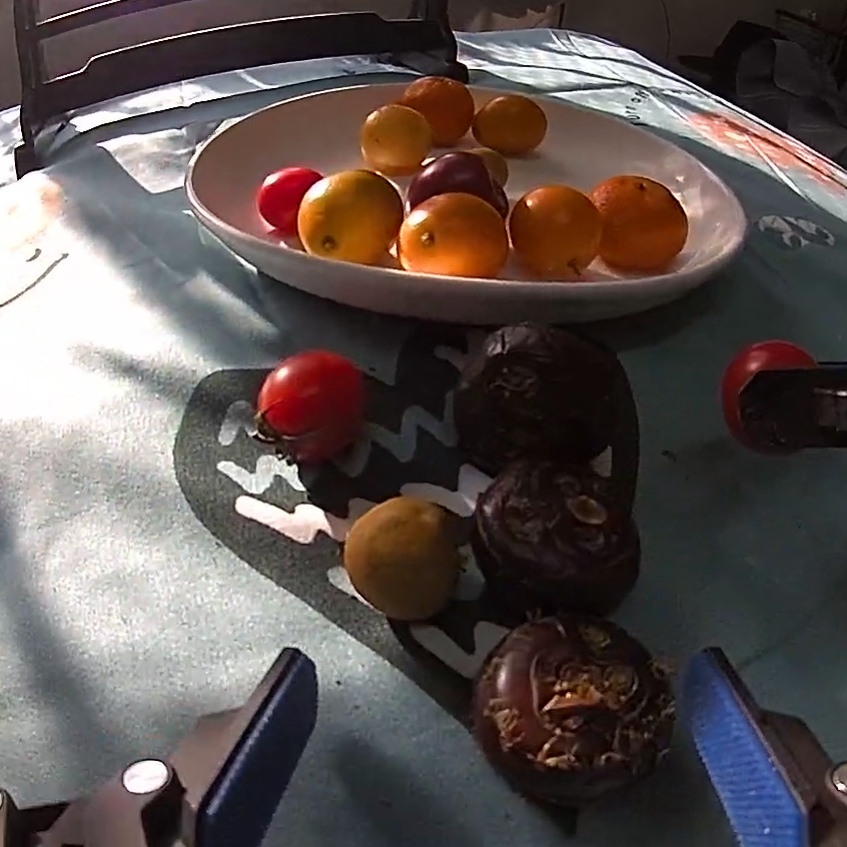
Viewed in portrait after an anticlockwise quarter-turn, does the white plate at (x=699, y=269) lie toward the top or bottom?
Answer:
top
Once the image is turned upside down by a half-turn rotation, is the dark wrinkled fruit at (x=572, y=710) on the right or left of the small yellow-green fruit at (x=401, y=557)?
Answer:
left
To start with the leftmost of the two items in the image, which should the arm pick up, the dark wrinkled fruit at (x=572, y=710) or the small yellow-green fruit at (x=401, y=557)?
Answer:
the small yellow-green fruit
